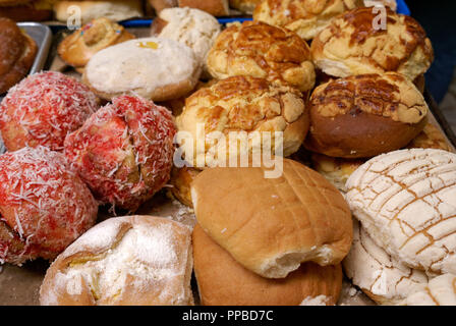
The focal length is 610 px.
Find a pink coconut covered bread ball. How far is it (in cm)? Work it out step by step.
Position in the image: (124, 151)
Opposite edges: (96, 197), (154, 104)
Apparent span = sqrt((154 - 96)**2 + (197 - 104)**2) = 110 px
Physical span ~ 9.0 cm
Depth = focal length * physical span / apparent span = 610 * 9.0 / 110 = 49.9 cm
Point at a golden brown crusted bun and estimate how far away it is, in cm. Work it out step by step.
Position in the image: (273, 216)
Opposite edges: (191, 198), (350, 236)
Apparent span = sqrt((350 - 191)**2 + (236 - 198)**2) = 163 px
Physical span ~ 11.5 cm
Depth = focal length * physical span / apparent span = 610 * 11.5 / 163 = 43.0 cm
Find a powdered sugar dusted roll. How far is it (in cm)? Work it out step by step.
Position in the image: (123, 265)
Opposite edges: (44, 281), (190, 253)
Apparent span = sqrt((190 - 44)**2 + (281 - 253)**2) = 149 px
Physical span ~ 10.7 cm
Depth = focal length * physical span / apparent span = 610 * 10.7 / 149 = 43.8 cm
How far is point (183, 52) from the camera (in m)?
0.613
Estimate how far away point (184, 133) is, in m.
0.523
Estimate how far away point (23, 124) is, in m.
0.523
